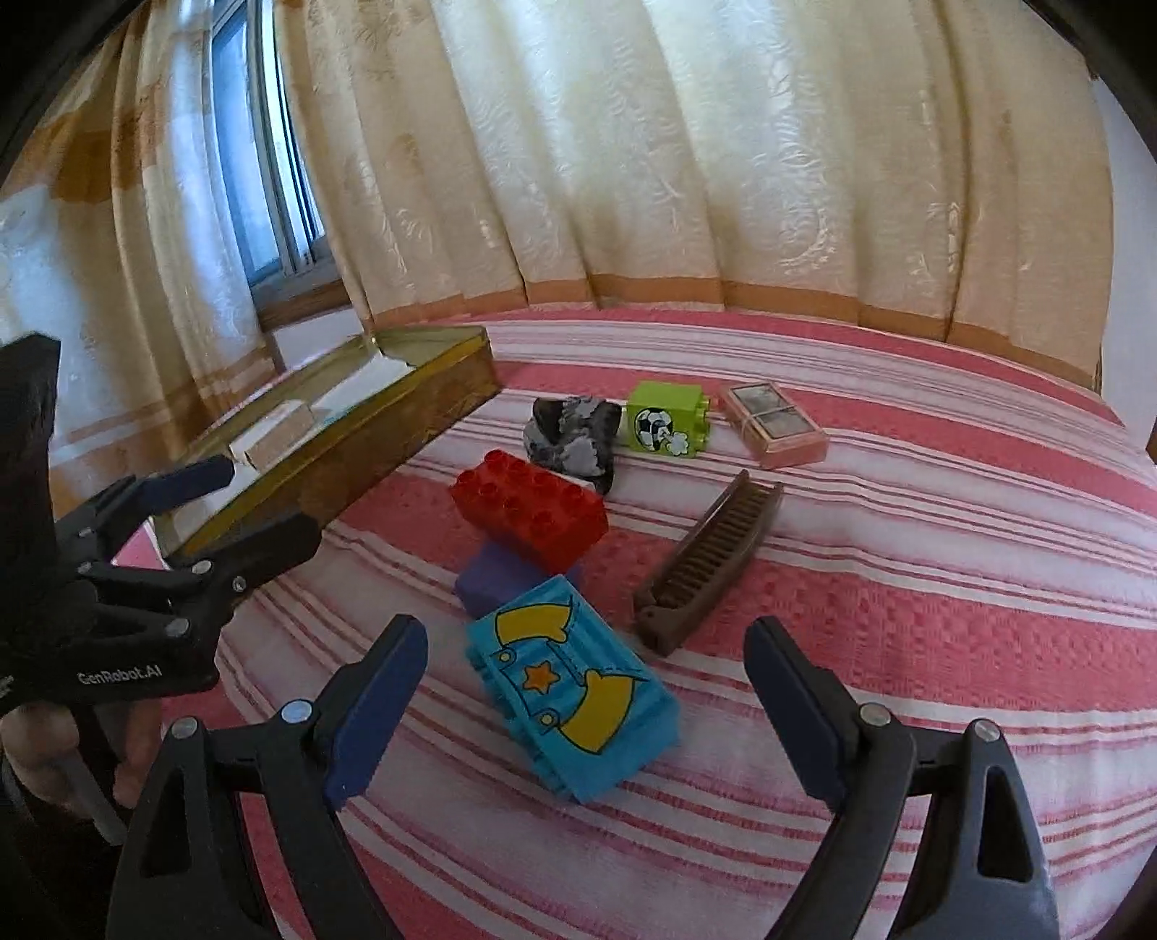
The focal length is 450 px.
Is the width of the green cube at x=664, y=413 larger than 60 millimetres? -> nope
What depth direction, closer to the camera or farther from it, takes the green cube at x=664, y=413 to the blue toy brick at x=592, y=716? -> closer
In the image, to move the red toy brick at x=544, y=517 to the blue toy brick at x=592, y=716, is the direction down or up? -> down
